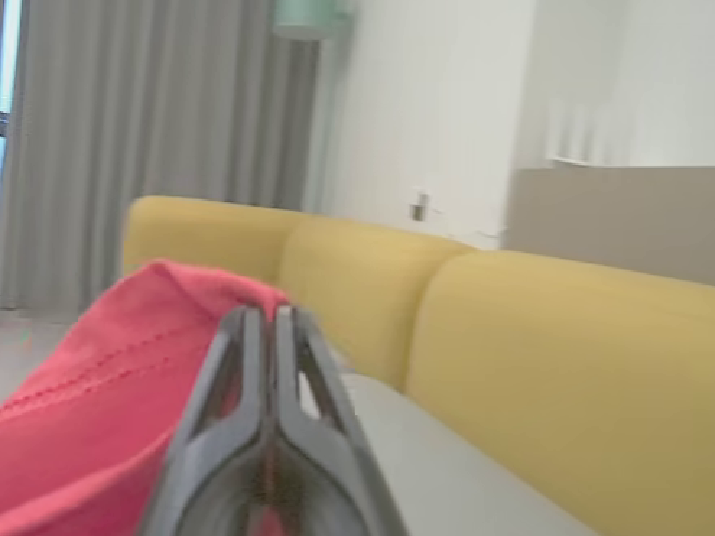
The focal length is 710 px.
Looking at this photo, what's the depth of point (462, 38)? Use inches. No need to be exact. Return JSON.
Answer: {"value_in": 88}
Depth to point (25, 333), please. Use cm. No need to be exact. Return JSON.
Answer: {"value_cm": 280}
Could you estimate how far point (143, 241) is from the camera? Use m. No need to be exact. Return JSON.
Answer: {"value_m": 2.60}
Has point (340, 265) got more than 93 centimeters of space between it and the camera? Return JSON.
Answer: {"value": true}
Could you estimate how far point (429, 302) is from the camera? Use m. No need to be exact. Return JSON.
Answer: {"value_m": 1.61}
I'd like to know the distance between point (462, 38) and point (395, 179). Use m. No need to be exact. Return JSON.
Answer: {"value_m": 0.57}
